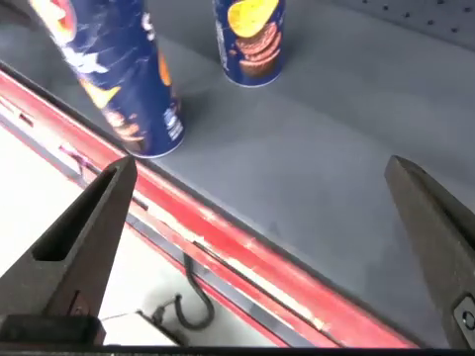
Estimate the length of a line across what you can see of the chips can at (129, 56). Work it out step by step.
Physical span ≈ 5.7 cm
Opposite edges: (83, 86), (154, 41)
Span in the image = sqrt((154 - 83)^2 + (86 - 41)^2) = 84 px
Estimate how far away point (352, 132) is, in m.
0.309
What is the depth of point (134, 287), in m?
1.175
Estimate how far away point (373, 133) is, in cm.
30.7
